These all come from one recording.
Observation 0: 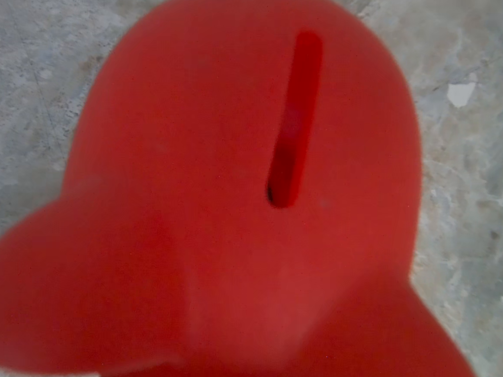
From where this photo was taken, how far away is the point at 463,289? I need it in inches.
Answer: About 6.6 inches
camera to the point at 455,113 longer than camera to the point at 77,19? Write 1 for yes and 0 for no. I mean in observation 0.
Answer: 1
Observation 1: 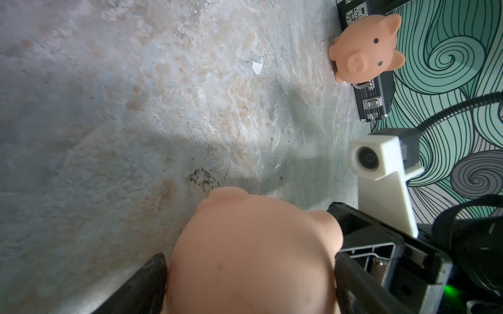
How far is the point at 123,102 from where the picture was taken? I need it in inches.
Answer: About 4.5 inches
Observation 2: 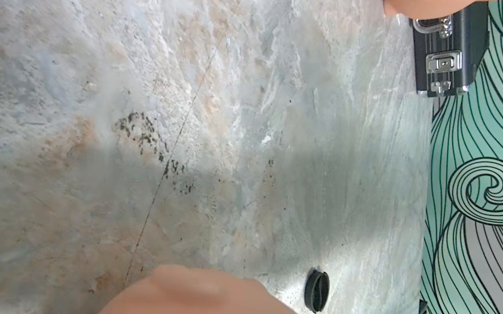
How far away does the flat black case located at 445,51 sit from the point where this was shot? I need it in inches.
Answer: About 20.1 inches
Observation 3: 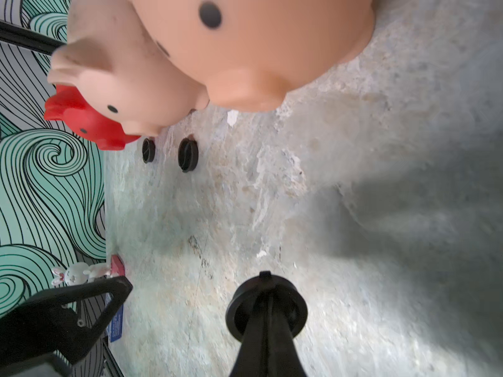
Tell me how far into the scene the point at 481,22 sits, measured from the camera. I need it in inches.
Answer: About 3.1 inches
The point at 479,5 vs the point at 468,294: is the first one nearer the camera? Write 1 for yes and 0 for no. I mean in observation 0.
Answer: 0
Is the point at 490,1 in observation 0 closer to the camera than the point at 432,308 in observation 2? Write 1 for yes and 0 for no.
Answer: 1
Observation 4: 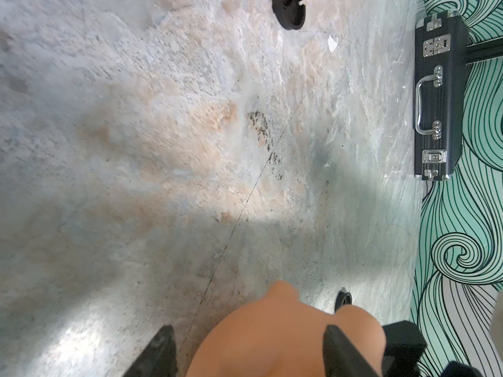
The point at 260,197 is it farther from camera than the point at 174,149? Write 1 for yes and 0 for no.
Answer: 1
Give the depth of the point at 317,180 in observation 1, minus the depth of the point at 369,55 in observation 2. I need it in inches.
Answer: -3.7 inches
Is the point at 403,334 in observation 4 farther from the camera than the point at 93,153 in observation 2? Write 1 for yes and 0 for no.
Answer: 1
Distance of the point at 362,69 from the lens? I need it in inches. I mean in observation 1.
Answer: About 12.8 inches
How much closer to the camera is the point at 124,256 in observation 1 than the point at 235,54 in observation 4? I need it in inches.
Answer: 2.1 inches
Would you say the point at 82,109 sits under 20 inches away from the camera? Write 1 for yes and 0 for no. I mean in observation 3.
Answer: 1
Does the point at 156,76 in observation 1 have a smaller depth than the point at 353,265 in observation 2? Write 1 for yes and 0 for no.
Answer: 1
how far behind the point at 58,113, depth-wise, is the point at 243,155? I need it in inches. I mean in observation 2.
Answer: About 3.9 inches
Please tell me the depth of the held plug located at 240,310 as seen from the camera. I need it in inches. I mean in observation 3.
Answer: About 3.6 inches
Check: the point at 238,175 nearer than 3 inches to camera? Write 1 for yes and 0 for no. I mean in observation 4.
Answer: 0
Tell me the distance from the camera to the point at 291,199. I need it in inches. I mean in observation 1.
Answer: About 9.4 inches
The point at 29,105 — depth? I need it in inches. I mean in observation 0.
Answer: About 5.6 inches
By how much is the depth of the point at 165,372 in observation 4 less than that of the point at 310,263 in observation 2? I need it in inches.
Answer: 8.7 inches
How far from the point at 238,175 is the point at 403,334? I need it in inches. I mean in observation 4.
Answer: About 6.0 inches
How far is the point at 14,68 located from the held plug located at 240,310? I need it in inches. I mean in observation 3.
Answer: About 31.0 inches
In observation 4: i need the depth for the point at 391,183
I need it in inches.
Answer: About 17.0 inches
